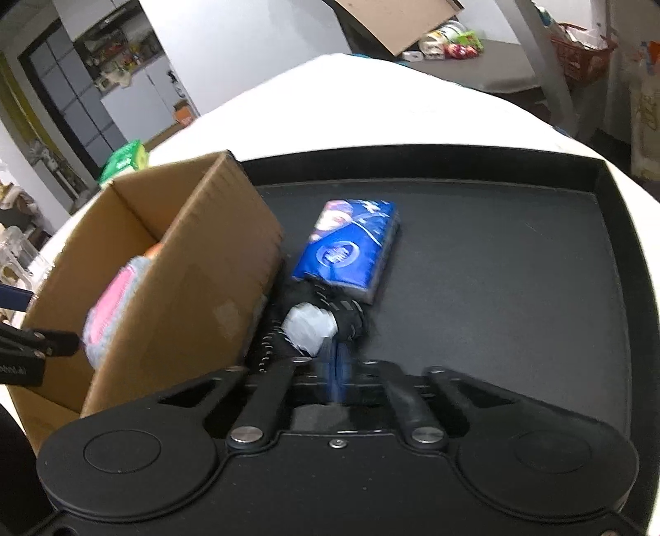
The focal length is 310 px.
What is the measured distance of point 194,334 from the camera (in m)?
0.129

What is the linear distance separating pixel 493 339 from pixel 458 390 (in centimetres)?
7.3

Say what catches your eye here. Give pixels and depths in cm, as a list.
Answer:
- black tray [515,268]: 15.7 cm
- black-and-white pouch [313,325]: 14.5 cm
- blue tissue pack [349,247]: 17.6 cm

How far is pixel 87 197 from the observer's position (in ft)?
7.100

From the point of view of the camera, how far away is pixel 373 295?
0.561 feet

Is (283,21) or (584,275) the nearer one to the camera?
(584,275)

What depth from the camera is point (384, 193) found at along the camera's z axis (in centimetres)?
22.5

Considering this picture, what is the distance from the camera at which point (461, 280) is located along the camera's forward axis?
0.538 feet

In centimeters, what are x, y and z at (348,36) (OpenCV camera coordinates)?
(2.8, -52.9, 54.1)

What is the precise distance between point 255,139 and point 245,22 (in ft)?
3.942

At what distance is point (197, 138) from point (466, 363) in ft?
1.860

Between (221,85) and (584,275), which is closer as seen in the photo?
(584,275)

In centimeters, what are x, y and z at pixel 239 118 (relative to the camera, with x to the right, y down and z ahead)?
(-17.1, -27.2, 47.4)

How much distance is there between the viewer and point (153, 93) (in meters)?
1.824

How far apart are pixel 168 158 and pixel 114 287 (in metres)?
0.457

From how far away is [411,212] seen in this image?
0.206 metres

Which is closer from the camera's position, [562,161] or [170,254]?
[170,254]

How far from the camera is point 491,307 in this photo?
0.149 meters
